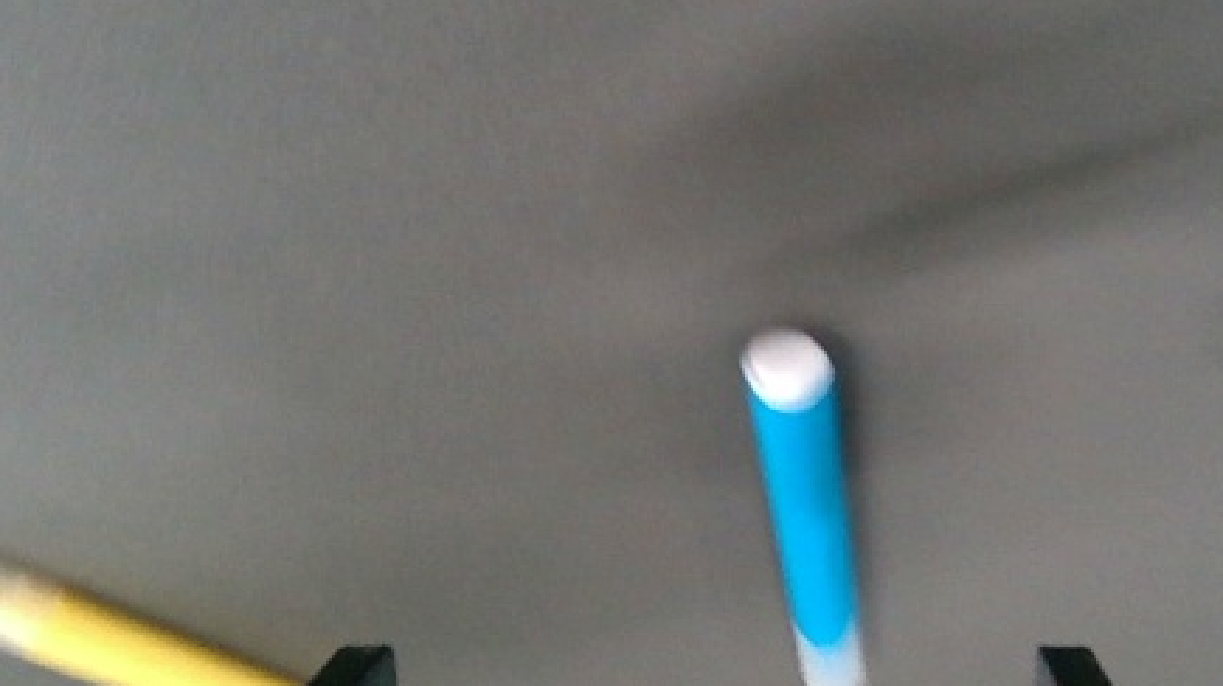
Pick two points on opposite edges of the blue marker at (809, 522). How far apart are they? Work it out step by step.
Actual size ≈ 1.5 cm
Edge pixels: (775, 529), (847, 515)
Apparent size = sqrt((847 - 775)^2 + (529 - 515)^2) = 73 px
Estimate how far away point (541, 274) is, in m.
0.191
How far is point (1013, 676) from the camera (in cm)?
29.4
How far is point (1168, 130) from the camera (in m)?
0.166
